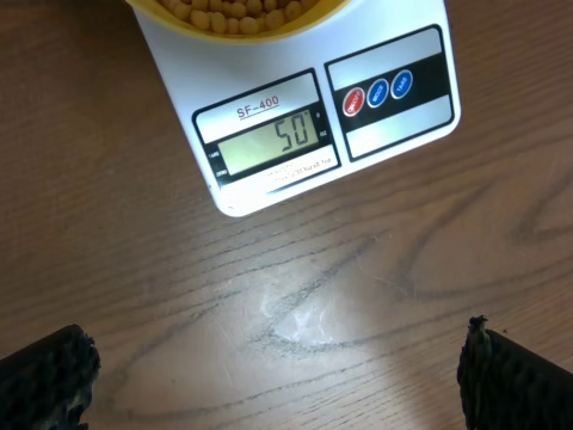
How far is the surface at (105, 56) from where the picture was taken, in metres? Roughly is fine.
approximately 0.20 metres

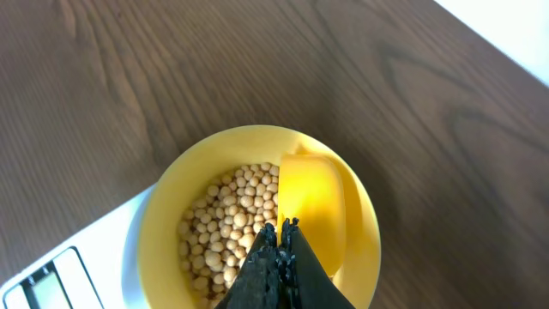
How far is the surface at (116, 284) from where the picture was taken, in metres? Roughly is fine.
approximately 0.18 metres

